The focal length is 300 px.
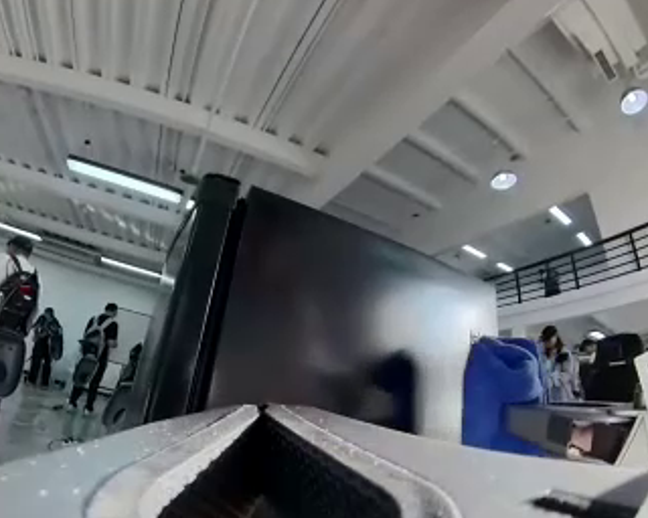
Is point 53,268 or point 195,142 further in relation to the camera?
point 53,268

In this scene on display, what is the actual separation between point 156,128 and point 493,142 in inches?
137.15

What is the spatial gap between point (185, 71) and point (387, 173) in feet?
8.978

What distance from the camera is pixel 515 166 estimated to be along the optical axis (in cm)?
350.2

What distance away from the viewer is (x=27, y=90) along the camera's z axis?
1.709 metres

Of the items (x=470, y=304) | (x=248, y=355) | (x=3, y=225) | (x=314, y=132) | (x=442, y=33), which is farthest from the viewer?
(x=3, y=225)

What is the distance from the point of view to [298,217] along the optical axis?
0.912 feet

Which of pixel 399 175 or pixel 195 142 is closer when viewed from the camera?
pixel 195 142

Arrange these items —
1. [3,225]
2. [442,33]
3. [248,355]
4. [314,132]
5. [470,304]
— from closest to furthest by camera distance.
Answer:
[248,355]
[470,304]
[442,33]
[314,132]
[3,225]

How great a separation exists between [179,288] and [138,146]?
3.107m

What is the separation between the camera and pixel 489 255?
566.9 cm

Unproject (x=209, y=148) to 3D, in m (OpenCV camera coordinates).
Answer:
(-1.029, -1.033, 2.587)

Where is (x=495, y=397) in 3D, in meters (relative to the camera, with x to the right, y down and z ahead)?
(0.144, 0.112, 0.233)

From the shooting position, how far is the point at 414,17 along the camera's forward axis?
149.4 cm

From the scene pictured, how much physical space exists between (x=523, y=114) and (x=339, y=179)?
2094 millimetres

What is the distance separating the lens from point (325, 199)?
2794mm

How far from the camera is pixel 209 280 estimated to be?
0.214 meters

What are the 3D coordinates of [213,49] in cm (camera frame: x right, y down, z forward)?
(-67.0, -139.1, 168.0)

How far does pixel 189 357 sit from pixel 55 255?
5243mm

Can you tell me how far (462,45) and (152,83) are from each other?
2.095 meters

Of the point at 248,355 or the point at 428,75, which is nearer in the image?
the point at 248,355

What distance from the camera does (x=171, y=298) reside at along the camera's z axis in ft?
0.665

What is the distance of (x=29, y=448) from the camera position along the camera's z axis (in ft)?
5.501
